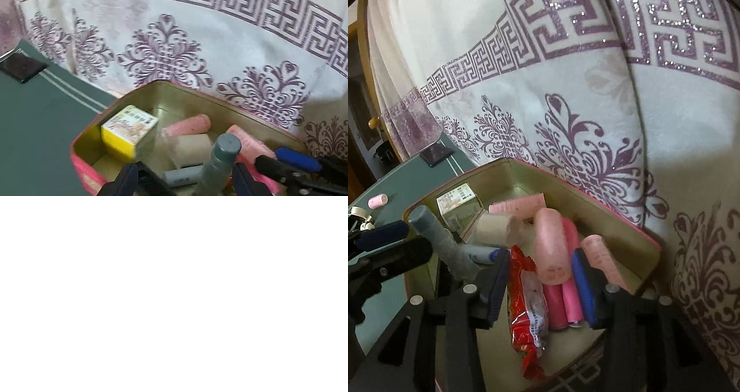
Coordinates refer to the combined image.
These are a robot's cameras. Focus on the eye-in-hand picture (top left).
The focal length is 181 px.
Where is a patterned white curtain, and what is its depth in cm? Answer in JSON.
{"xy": [181, 28], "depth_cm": 20.3}
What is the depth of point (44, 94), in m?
0.252
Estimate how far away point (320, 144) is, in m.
0.194
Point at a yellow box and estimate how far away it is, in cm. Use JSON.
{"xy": [129, 130], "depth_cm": 18.4}
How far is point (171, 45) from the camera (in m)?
0.223
